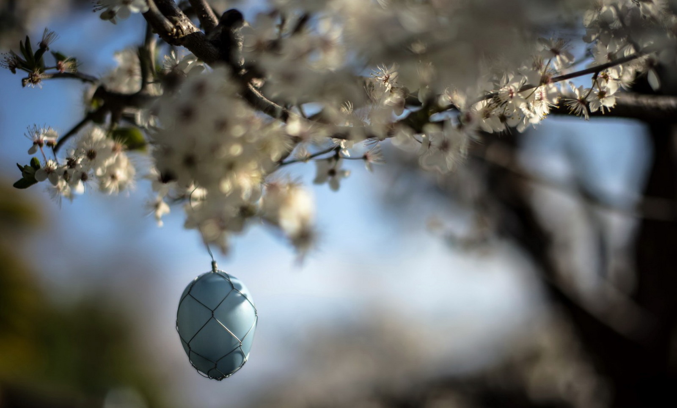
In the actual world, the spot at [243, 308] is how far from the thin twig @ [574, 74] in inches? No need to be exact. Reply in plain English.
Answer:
The real-world distance between the spot at [243, 308] and the thin twig @ [574, 74] is approximately 9 inches.
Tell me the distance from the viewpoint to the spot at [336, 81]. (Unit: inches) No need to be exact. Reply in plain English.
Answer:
The z-distance from the camera to the spot at [336, 81] is 9 inches.
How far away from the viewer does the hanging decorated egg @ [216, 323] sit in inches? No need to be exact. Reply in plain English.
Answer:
The hanging decorated egg @ [216, 323] appears at a camera distance of 14 inches.
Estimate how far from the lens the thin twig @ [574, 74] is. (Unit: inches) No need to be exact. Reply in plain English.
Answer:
The camera sees the thin twig @ [574, 74] at a depth of 13 inches.
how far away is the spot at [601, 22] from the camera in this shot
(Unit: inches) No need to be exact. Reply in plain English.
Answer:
The distance between the lens and the spot at [601, 22] is 12 inches.
